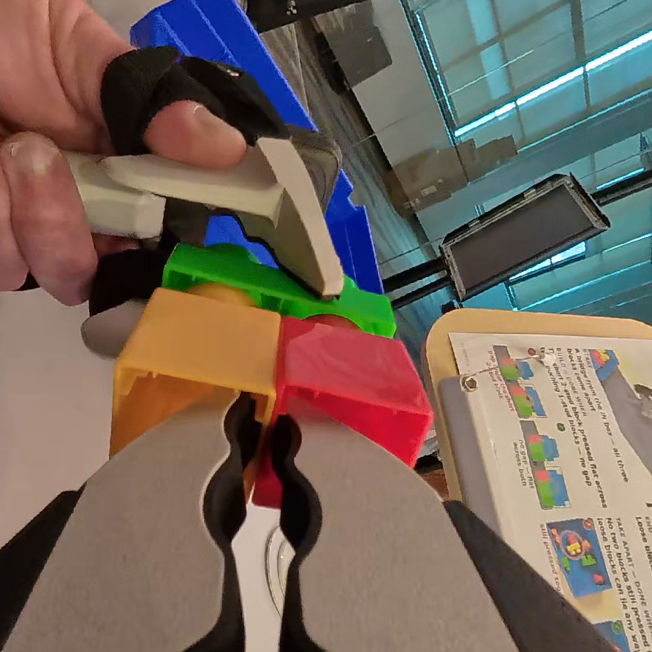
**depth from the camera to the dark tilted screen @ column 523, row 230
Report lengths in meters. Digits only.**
1.451

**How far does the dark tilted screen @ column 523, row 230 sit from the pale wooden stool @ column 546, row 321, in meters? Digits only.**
1.020

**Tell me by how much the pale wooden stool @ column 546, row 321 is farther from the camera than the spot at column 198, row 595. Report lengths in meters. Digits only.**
0.415

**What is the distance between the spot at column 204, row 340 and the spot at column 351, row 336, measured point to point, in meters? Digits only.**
0.036

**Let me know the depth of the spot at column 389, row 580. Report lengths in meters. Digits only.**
0.077

